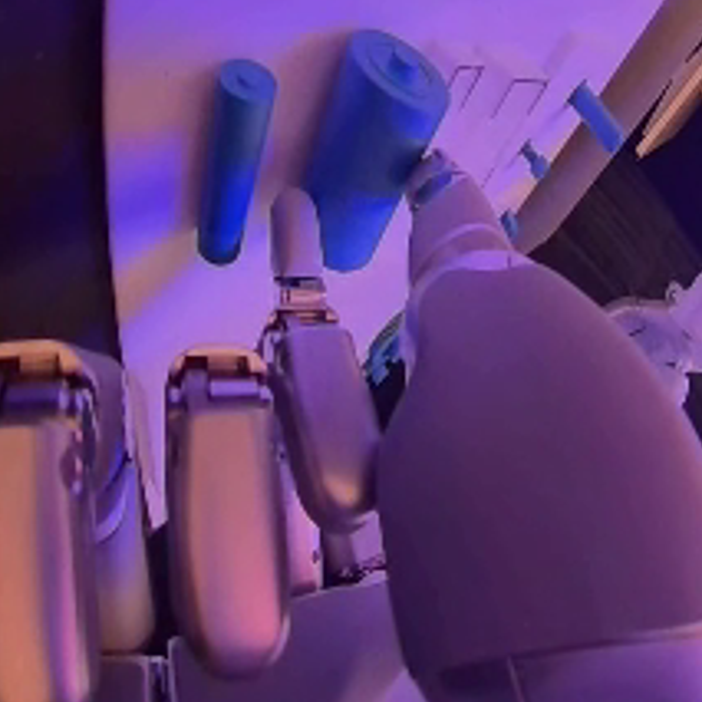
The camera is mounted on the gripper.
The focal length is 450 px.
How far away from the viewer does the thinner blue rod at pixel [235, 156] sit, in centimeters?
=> Its depth is about 10.0 centimeters.
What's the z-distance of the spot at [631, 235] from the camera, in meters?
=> The camera is 1.710 meters from the spot at [631, 235].
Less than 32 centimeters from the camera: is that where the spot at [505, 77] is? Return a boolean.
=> true
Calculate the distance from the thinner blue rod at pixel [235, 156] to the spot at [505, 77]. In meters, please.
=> roughly 0.112 meters
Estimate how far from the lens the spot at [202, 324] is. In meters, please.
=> Depth: 0.173 meters.
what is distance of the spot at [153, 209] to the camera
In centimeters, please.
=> The depth is 11.5 centimeters.
